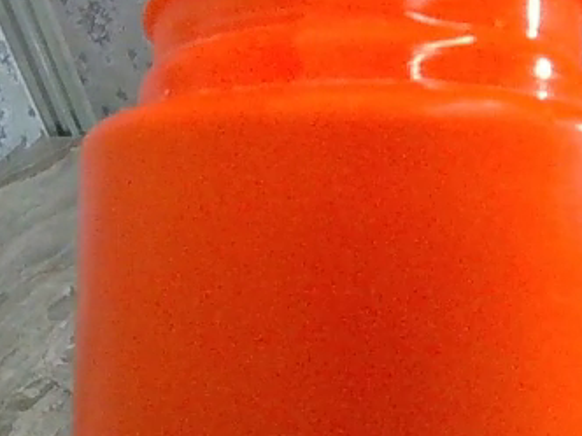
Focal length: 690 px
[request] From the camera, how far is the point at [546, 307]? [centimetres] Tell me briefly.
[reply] The distance from the camera to the point at [546, 307] is 4.3 centimetres.
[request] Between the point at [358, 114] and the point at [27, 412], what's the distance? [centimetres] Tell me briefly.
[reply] The point at [358, 114] and the point at [27, 412] sit about 43.2 centimetres from each other.
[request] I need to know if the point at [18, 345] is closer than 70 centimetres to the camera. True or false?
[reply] true
